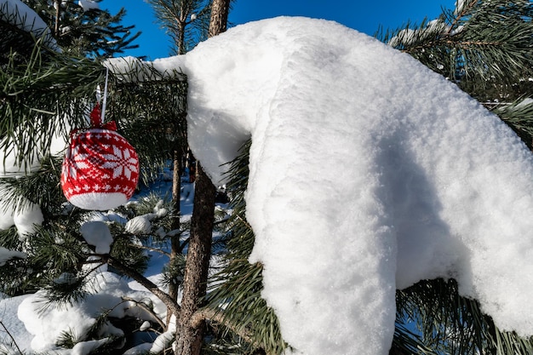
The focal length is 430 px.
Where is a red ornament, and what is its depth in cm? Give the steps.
Location: (99, 168)
Edge pixels: (97, 209), (99, 106)
Size in the image = √((99 - 97)² + (209 - 106)²) = 103 px
Real size ≈ 9.8 cm
Depth = focal length · real size / size in the image = 430 · 9.8 / 103 = 40.9 cm
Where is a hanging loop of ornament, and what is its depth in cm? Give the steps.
Location: (101, 111)
Edge pixels: (100, 128), (106, 68)
Size in the image = √((106 - 100)² + (128 - 68)²) = 60 px
Real size ≈ 5.8 cm
Depth = focal length · real size / size in the image = 430 · 5.8 / 60 = 41.6 cm
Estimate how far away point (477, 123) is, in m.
0.349
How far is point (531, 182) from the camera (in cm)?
33.1
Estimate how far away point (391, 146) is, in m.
0.336
